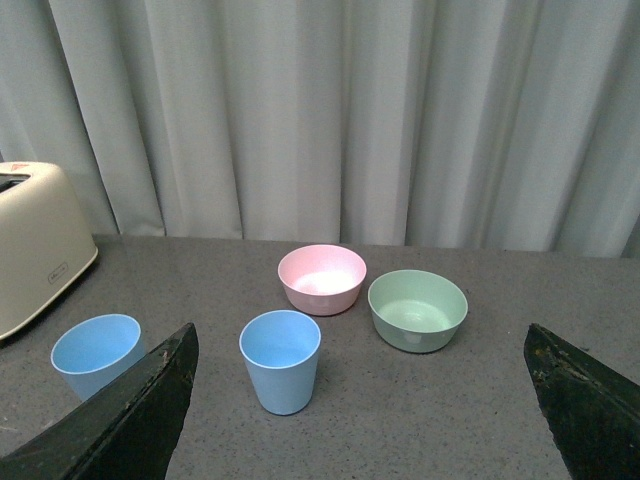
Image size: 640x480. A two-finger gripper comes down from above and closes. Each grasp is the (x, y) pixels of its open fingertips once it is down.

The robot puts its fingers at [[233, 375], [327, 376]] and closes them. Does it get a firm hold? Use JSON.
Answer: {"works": true}

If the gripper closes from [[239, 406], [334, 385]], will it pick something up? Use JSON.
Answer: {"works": false, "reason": "slips"}

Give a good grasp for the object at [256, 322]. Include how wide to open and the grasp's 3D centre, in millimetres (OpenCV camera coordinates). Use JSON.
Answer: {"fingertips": [[235, 362], [327, 353]], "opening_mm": 90, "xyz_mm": [-38, 111, 390]}

